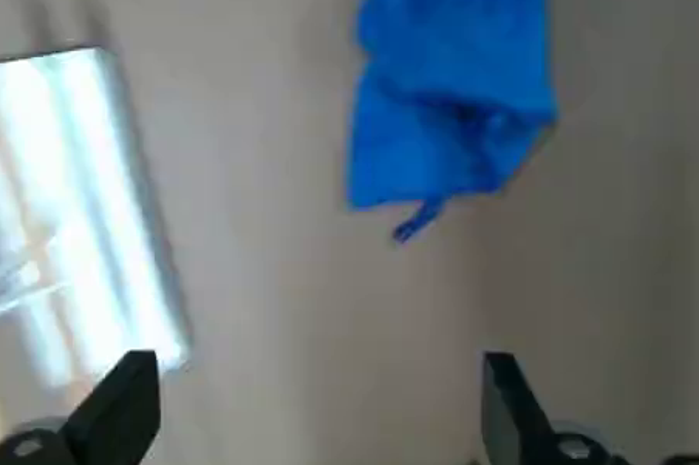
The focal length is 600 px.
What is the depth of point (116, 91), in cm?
38.9
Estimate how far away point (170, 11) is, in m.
0.377
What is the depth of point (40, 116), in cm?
38.8
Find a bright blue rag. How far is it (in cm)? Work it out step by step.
Location: (456, 99)
Edges: (359, 86), (551, 86)
Apparent size = 551 - 359 = 192 px
True size ≈ 12.5 cm
Distance = focal length * true size / apparent size = 600 * 12.5 / 192 = 39.1 cm
